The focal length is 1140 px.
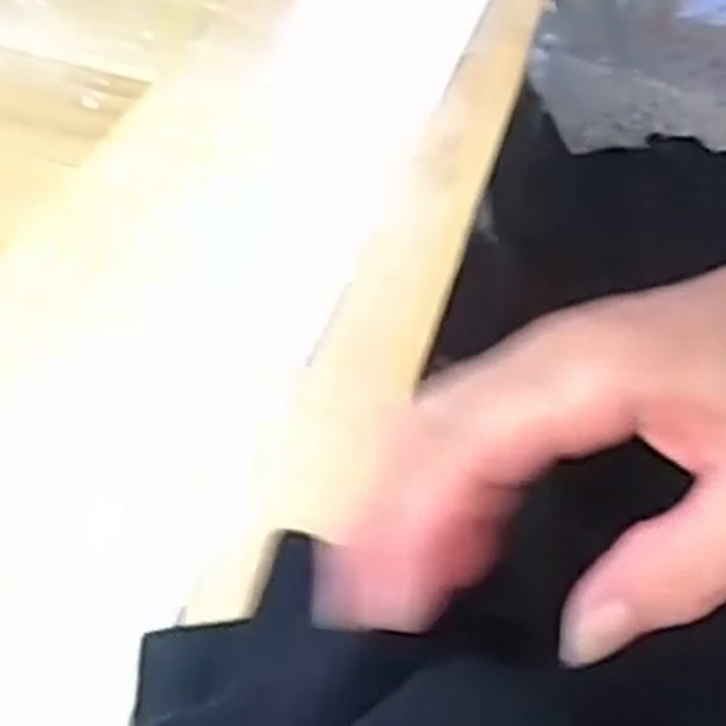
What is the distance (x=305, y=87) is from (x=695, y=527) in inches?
12.54

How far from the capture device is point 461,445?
243 millimetres

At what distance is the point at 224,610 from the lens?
1.214ft

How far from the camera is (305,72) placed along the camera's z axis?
1.666ft

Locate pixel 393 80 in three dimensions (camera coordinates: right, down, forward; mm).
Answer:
(14, -127, 507)

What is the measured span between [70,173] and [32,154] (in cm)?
2.1

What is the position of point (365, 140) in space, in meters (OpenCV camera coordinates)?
(0.001, -0.095, 0.482)

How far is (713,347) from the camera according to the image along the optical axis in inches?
9.56

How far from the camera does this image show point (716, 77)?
4.986ft

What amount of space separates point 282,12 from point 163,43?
0.058m

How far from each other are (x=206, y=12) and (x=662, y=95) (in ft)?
3.583

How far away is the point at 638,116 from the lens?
1488 millimetres

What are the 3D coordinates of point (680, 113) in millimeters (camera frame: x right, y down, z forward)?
(418, -329, 1493)

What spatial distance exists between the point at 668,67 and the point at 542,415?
1407 mm

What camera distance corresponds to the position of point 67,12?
539 millimetres

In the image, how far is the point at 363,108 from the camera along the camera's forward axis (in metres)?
0.495

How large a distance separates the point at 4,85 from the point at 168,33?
7.9 centimetres

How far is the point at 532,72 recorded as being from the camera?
0.507 m
